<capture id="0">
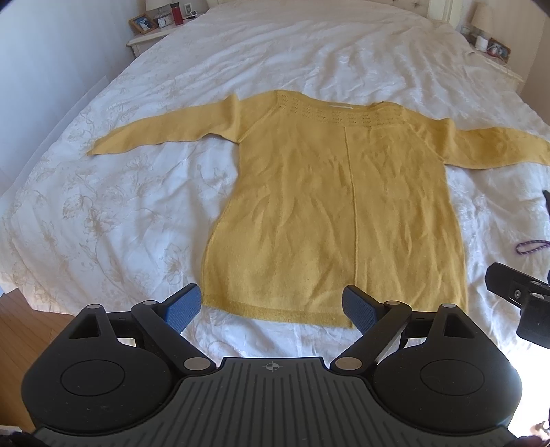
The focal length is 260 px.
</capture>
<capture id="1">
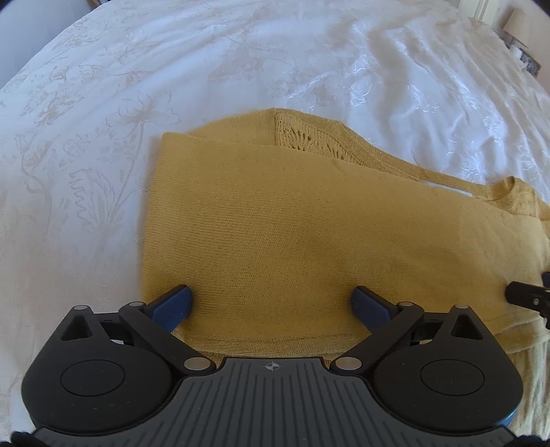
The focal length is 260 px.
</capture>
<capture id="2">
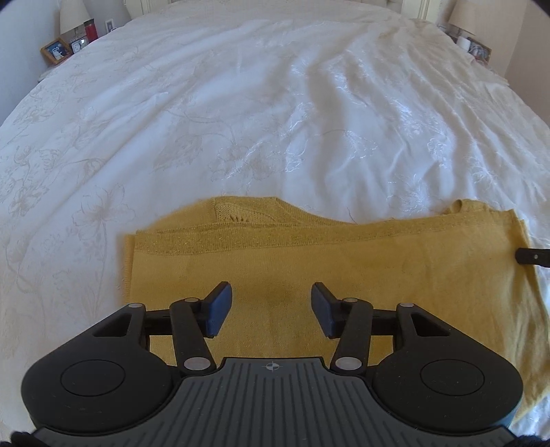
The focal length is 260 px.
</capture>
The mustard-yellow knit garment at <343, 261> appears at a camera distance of 18.5 cm.
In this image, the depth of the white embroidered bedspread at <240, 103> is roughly 29.7 cm.
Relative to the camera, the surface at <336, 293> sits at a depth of 17.1 cm.
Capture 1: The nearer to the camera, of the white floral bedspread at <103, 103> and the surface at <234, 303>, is the surface at <234, 303>.
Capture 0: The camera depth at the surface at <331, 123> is 47.1 cm.
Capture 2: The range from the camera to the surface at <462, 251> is 18.9 cm.
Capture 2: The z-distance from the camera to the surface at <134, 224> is 19.8 cm.
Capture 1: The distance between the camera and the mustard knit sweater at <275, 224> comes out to 14.1 cm.
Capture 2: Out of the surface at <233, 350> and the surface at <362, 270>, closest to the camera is the surface at <233, 350>.
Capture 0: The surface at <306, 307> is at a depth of 31.4 cm.
